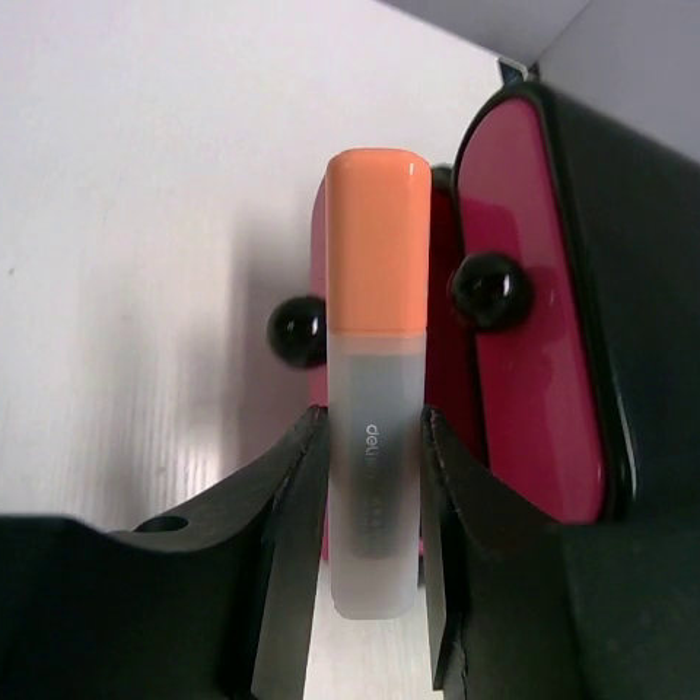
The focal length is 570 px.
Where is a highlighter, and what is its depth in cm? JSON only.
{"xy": [378, 188], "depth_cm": 12.6}
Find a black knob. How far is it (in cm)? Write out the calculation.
Position in the image: (298, 321)
Opposite edges: (296, 298), (296, 366)
Size in pixels = 366 - 298 = 68 px
Actual size ~ 2.7 cm
Distance = focal length * actual size / size in pixels = 570 * 2.7 / 68 = 22.6 cm
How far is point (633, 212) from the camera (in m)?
0.215
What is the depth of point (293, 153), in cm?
38.2
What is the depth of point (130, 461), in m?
0.264
